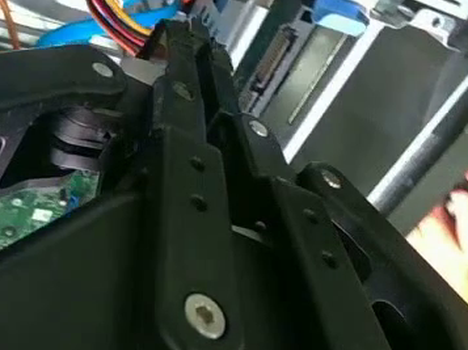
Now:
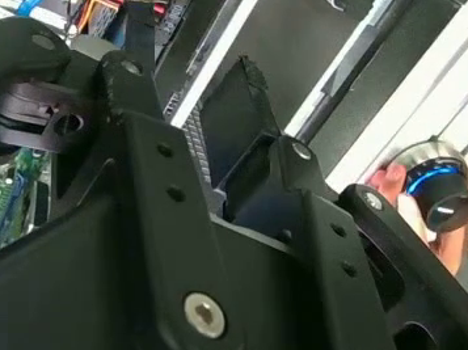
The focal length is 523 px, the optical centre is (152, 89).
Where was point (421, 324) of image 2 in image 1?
on the gripper
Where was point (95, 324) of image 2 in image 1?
on the gripper
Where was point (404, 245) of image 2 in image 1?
on the gripper
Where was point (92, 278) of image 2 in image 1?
on the gripper
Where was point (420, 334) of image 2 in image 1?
on the gripper
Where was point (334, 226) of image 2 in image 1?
on the gripper
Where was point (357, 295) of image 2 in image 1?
on the gripper
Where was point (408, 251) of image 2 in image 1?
on the gripper
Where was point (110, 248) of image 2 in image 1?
on the gripper
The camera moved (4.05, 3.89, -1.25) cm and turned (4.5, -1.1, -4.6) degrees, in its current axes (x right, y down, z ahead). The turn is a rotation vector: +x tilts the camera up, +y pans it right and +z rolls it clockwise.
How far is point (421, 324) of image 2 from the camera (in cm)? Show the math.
Match in image 1: it moves with the camera, so can't triangulate
Estimated depth ≈ 9.3 cm
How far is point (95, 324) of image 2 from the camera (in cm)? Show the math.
Match in image 1: it moves with the camera, so can't triangulate
Estimated depth ≈ 6.3 cm
